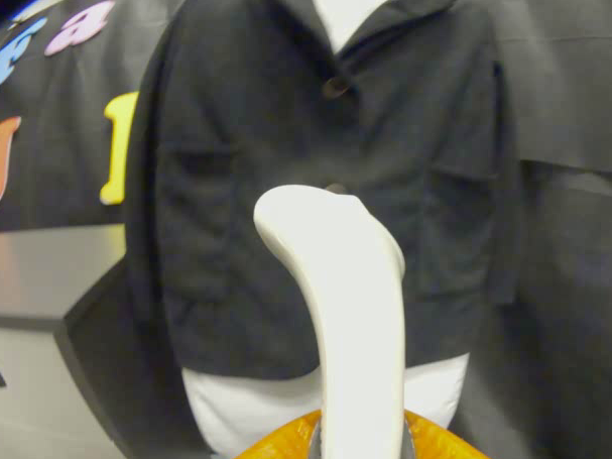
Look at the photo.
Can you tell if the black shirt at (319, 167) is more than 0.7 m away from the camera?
No.

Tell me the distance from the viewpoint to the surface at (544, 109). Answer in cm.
About 47.6 cm.

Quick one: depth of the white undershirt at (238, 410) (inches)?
About 10.7 in.

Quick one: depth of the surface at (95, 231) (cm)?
About 40.4 cm.

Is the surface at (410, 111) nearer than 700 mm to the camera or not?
Yes.

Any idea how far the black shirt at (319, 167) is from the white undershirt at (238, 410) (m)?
About 0.275 m.

